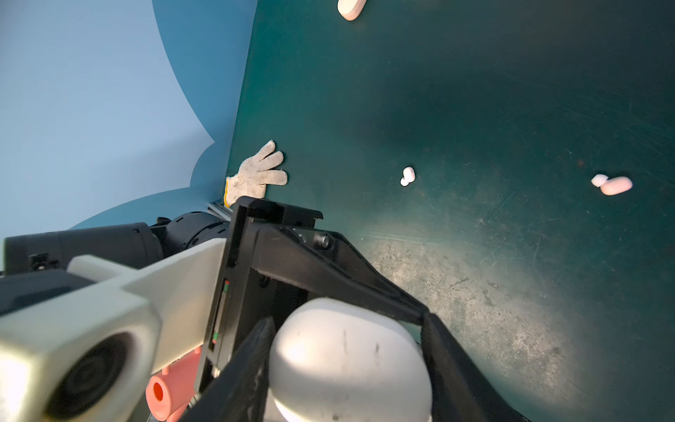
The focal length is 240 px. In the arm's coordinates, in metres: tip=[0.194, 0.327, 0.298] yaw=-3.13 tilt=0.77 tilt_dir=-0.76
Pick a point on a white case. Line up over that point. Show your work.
White case: at (347, 365)
Spot straight below the gripper: (337, 327)
Offset right in the image ~ 0.012 m
Offset up in the image ~ -0.003 m
Image right, in the arm's axes = (cos(yaw), sin(yaw)) = (cos(-3.13), sin(-3.13)) = (-1.000, -0.012)
Image up, in the arm's axes = (-sin(yaw), cos(yaw)) = (0.012, -1.000)
Move = offset right * image right + offset up * image up = 0.012 * (-1.000, -0.012) + (-0.003) * (0.012, -1.000) = (-0.012, 0.003) m
Target = tip + move = (0.194, 0.327) + (-0.012, 0.003) = (0.182, 0.330) m
Distance to move = sqrt((-0.012)**2 + 0.003**2) = 0.012 m
Lined up before the move (within 0.02 m)? 0.012 < 0.02, so yes
